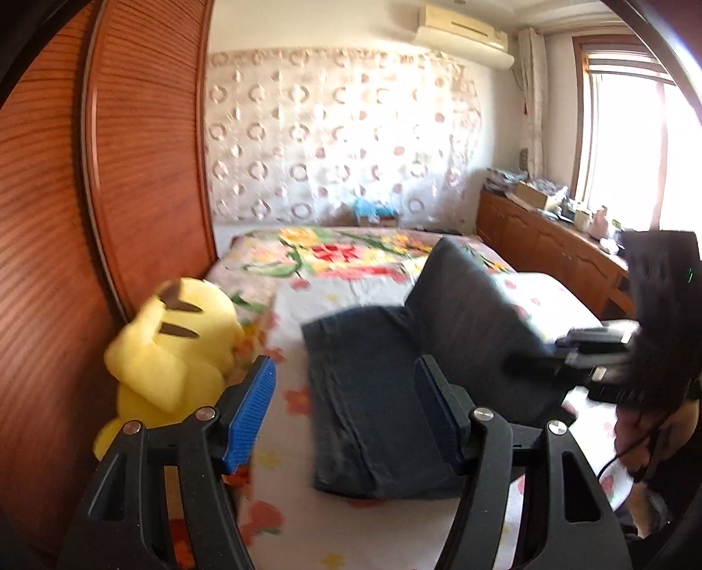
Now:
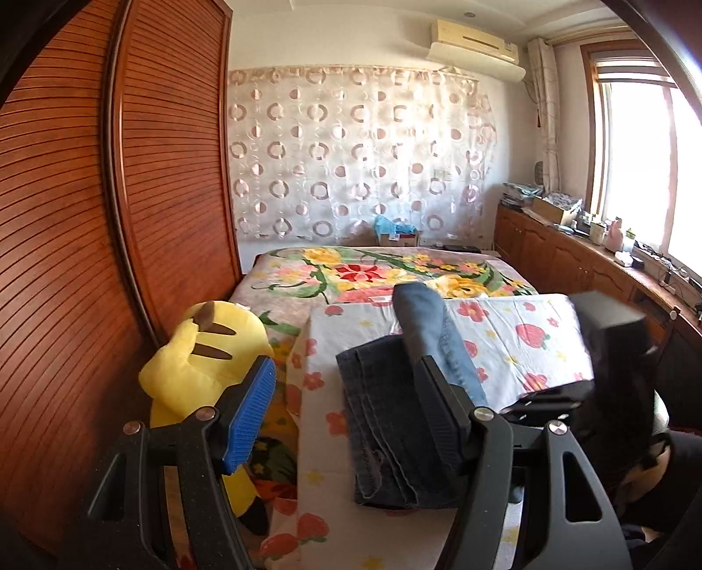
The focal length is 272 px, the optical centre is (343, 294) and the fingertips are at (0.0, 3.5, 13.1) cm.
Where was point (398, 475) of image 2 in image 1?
[362, 459]
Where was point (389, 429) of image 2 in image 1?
[356, 407]
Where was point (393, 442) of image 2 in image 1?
[360, 421]
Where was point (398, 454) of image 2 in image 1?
[365, 435]
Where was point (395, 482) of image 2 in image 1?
[358, 466]
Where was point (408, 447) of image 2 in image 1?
[377, 426]
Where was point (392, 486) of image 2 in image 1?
[354, 471]
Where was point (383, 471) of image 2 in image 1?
[346, 453]
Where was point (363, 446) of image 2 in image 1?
[325, 425]
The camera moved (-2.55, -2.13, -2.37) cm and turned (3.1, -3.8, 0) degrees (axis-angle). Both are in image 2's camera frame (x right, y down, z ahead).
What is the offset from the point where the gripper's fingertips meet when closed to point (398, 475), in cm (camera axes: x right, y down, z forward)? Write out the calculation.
In image 1: (362, 459)
Lens distortion: too large to triangulate
Depth by eye ≈ 20.8 cm
Right of the camera ≈ 5.1 cm
Down from the camera ≈ 16.9 cm
Offset = (right, down, depth) - fingertips = (5.1, 16.9, 20.8) - (0.0, 3.5, 13.1) = (5.1, 13.4, 7.7) cm
Is that point where the fingertips would close? no
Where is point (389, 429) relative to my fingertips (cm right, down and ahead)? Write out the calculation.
In image 1: (356, 407)
Lens distortion: too large to triangulate
Depth by eye ≈ 25.9 cm
Right of the camera ≈ 4.9 cm
Down from the camera ≈ 14.4 cm
Offset = (right, down, depth) - fingertips = (4.9, 14.4, 25.9) - (0.0, 3.5, 13.1) = (4.9, 10.9, 12.8) cm
Is that point where the fingertips would close? no
